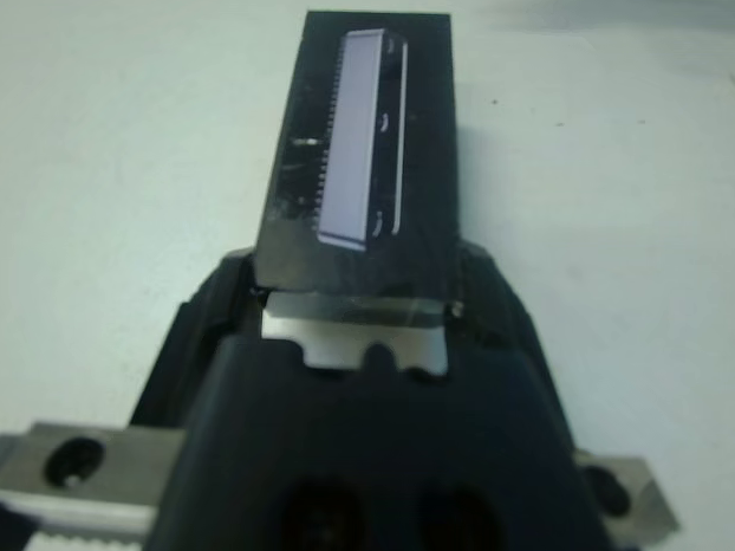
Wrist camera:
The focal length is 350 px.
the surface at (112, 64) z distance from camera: 21 centimetres
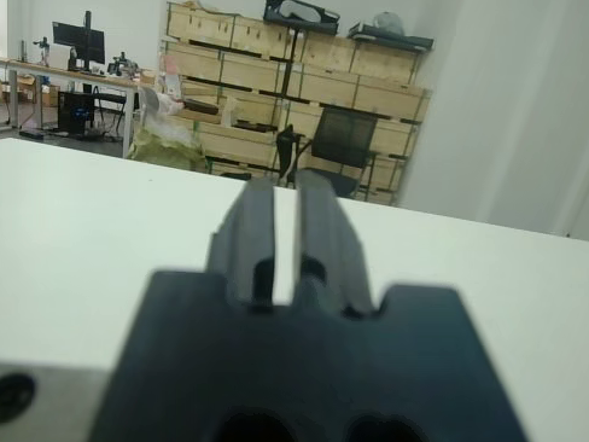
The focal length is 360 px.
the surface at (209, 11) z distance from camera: 283 centimetres
